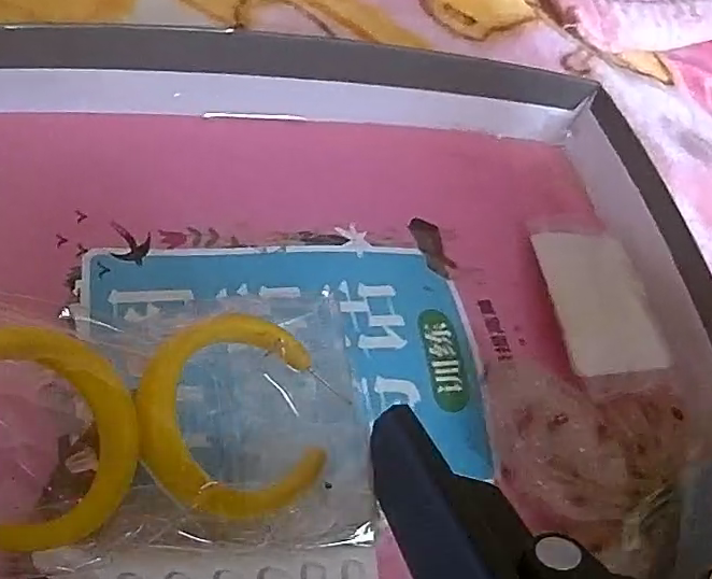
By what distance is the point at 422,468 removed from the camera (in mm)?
97

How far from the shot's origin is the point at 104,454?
106 mm

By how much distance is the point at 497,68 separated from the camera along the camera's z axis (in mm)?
263

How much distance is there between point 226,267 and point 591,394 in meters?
0.12

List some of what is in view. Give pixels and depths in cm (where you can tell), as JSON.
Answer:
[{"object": "blue booklet", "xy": [384, 363], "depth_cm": 20.2}, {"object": "clear bag", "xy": [147, 427]}]

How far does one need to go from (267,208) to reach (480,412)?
9.8 centimetres

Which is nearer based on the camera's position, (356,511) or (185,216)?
(356,511)

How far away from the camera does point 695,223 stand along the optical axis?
0.982ft

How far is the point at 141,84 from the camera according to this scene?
0.22 metres

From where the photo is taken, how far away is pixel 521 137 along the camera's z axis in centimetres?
29.2

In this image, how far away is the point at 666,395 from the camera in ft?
0.66

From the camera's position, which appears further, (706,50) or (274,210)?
(706,50)

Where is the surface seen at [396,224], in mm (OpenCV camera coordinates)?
(15, -23, 237)

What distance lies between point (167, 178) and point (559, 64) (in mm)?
232

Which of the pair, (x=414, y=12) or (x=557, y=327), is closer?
(x=557, y=327)

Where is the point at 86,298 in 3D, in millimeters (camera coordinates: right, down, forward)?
(-78, 3, 180)

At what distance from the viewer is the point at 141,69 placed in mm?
214

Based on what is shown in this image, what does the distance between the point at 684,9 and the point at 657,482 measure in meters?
0.38
